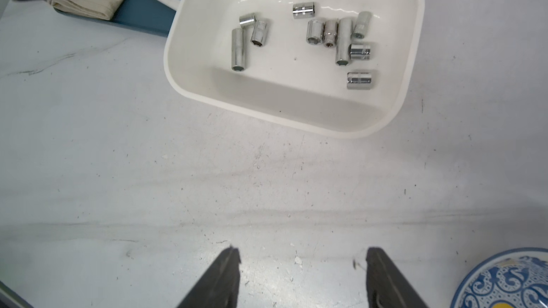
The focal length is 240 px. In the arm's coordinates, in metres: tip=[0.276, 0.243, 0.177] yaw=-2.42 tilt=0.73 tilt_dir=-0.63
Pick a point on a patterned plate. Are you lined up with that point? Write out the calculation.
Patterned plate: pixel (532, 292)
Where the gripper would land, going straight down: (334, 216)
Error right in the image ≈ 0.162 m
Error up in the image ≈ -0.051 m
Image right, in the arm's axes = (cos(yaw), sin(yaw)) = (cos(-2.42), sin(-2.42)) = (-0.751, -0.661)
Image up, in the arm's axes = (-sin(yaw), cos(yaw)) = (0.661, -0.751)
Move = error right · image right + error up · image up = 0.162 · (-0.751, -0.661) + (-0.051) · (0.661, -0.751) = (-0.155, -0.069) m
Target = tip + move = (0.276, 0.243) + (-0.155, -0.069) = (0.121, 0.174) m
Length of the move = √((-0.155)² + (-0.069)²) = 0.170 m
Lined up (within 0.02 m)? 0.170 ≥ 0.02, so no
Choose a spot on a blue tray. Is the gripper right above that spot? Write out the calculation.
Blue tray: pixel (142, 15)
Where the gripper would land, going straight down: (334, 216)
Error right in the image ≈ -0.277 m
Error up in the image ≈ 0.259 m
Image right, in the arm's axes = (cos(yaw), sin(yaw)) = (cos(-2.42), sin(-2.42)) = (-0.751, -0.661)
Image up, in the arm's axes = (-sin(yaw), cos(yaw)) = (0.661, -0.751)
Move = error right · image right + error up · image up = -0.277 · (-0.751, -0.661) + 0.259 · (0.661, -0.751) = (0.379, -0.011) m
Target = tip + move = (0.276, 0.243) + (0.379, -0.011) = (0.655, 0.232) m
Length of the move = √(0.379² + (-0.011)²) = 0.379 m
Lined up (within 0.02 m)? 0.379 ≥ 0.02, so no
